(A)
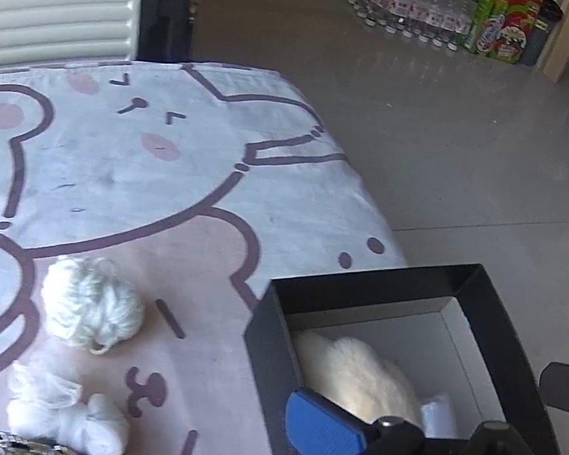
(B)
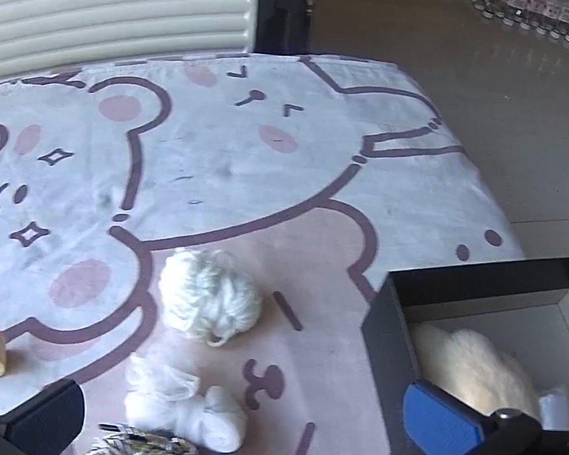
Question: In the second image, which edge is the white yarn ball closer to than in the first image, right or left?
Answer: right

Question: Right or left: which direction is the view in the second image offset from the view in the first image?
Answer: left

